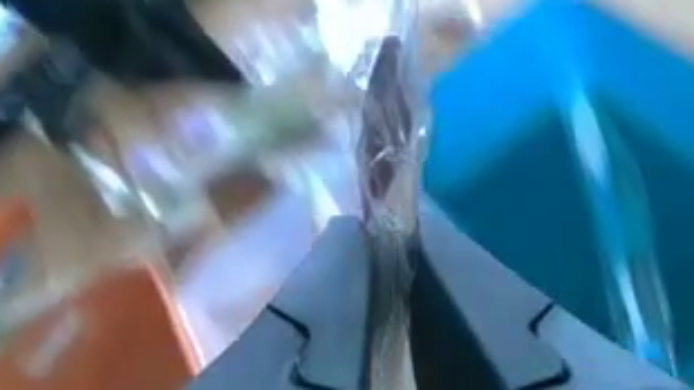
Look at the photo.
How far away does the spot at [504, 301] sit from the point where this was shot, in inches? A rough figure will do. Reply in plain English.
The z-distance from the camera to the spot at [504, 301] is 3 in.
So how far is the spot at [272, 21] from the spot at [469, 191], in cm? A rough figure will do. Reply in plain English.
Measured in 3D, the distance from the spot at [272, 21] to the spot at [469, 191] is 26 cm.
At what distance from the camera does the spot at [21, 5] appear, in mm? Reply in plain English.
From the viewpoint of this photo, the spot at [21, 5] is 429 mm away.
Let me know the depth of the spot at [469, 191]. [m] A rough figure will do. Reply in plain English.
From the lens, the spot at [469, 191] is about 0.40 m away.
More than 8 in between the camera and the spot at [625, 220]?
Yes
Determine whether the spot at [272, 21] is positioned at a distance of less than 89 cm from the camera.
Yes
